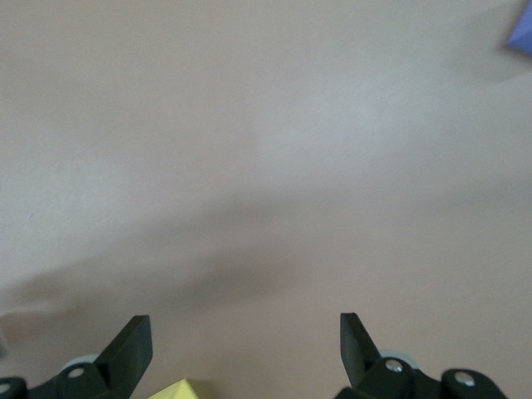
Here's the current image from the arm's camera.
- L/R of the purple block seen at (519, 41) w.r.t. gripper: right
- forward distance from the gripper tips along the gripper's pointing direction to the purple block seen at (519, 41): 8.4 inches
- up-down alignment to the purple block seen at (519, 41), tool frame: up: 8.4 inches
